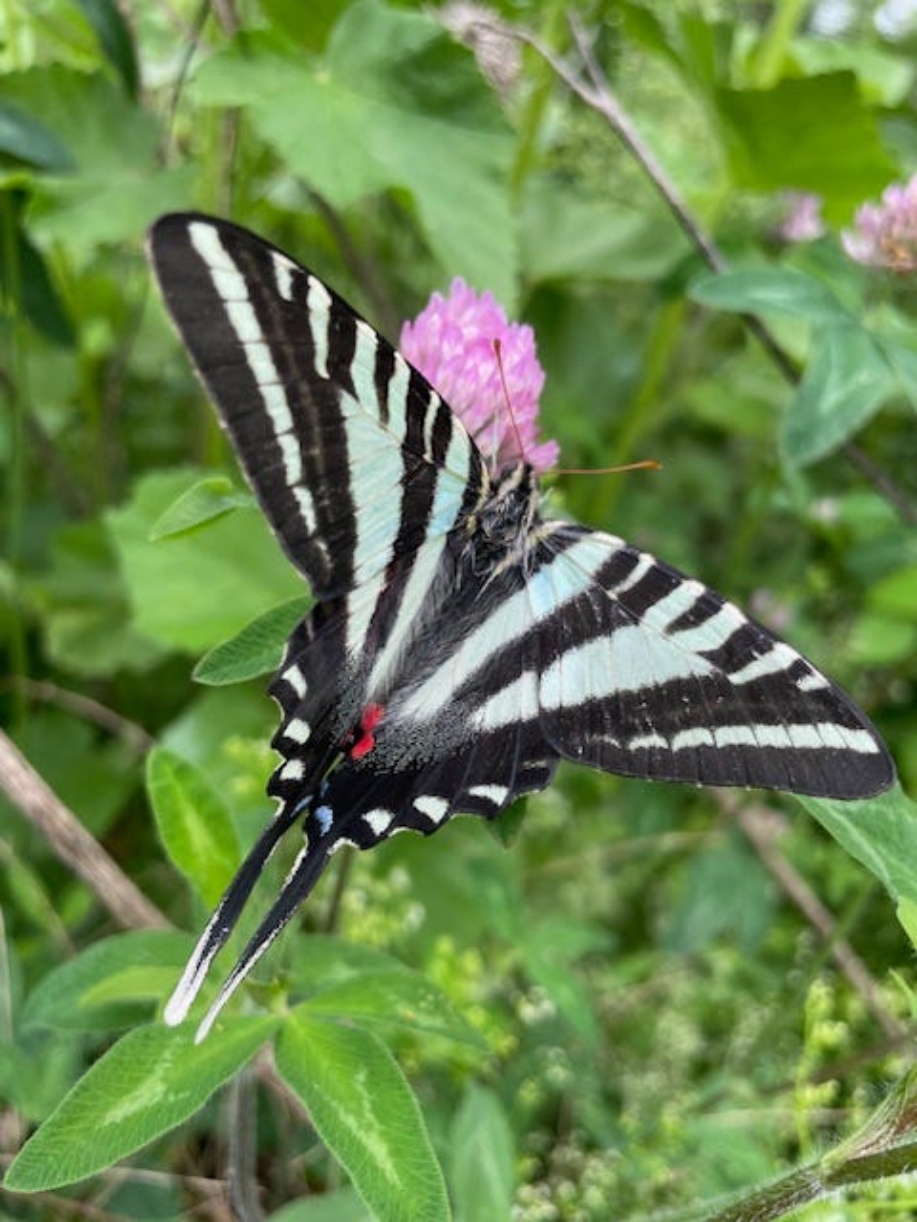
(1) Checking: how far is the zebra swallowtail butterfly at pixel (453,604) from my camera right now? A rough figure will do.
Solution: Depth: 6 inches.
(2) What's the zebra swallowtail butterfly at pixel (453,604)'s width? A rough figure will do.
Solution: Probably around 3 inches.
